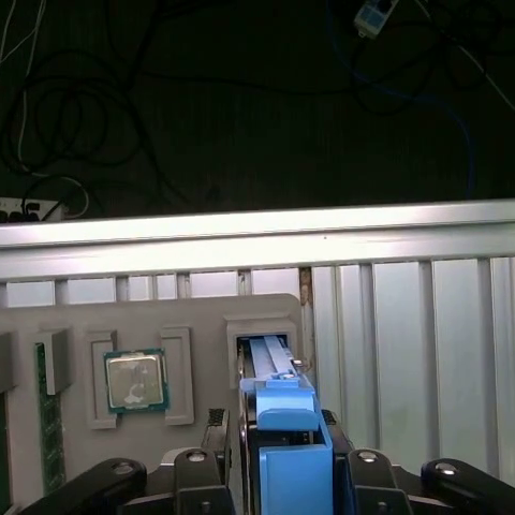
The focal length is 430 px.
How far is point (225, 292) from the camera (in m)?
0.276
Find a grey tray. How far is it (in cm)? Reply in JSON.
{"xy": [194, 311], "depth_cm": 27.0}
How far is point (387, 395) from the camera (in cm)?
28.1
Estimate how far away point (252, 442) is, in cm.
12.5
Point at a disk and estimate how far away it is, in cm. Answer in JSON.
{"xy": [287, 424], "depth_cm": 12.2}
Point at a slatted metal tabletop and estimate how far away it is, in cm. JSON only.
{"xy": [440, 323], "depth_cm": 28.1}
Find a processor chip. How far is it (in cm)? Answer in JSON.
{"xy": [136, 380], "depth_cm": 25.6}
